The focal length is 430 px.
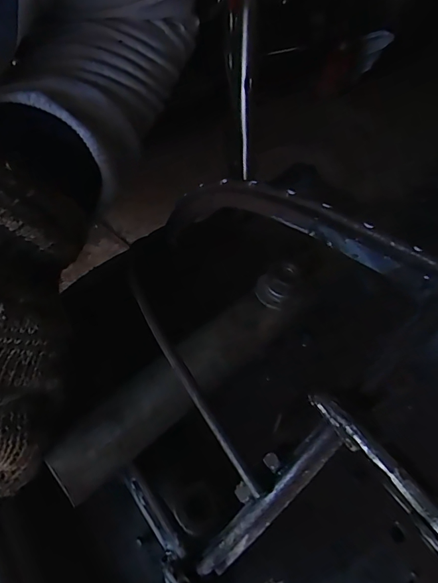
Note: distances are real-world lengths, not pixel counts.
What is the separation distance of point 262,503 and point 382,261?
11.0 centimetres

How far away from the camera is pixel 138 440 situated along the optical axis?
0.203 m

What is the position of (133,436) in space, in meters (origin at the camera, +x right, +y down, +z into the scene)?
(-0.040, 0.066, 0.203)

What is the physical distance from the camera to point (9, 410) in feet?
0.586

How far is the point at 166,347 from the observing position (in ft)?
0.630

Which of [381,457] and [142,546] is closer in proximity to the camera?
[381,457]

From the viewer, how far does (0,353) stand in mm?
170

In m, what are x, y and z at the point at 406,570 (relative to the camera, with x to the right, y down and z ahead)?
(0.091, 0.135, 0.226)

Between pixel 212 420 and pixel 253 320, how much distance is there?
3.37 inches

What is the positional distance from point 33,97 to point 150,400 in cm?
15.9

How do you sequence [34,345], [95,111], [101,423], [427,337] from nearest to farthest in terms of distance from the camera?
[34,345] < [101,423] < [95,111] < [427,337]

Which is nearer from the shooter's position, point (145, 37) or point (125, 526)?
point (125, 526)

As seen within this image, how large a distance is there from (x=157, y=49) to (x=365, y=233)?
18.2 centimetres

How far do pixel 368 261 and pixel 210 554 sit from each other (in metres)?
0.136

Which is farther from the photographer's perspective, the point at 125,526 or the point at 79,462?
the point at 125,526

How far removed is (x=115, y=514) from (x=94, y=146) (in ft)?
0.599

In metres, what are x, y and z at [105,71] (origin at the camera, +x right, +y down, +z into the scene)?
(-0.067, -0.129, 0.241)

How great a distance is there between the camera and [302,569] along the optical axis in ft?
0.725

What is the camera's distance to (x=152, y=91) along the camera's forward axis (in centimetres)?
26.7

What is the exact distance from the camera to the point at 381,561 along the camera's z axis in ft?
0.746

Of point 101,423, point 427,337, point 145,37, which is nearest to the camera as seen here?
point 101,423

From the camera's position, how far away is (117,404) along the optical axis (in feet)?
0.680

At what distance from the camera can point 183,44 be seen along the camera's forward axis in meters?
0.286
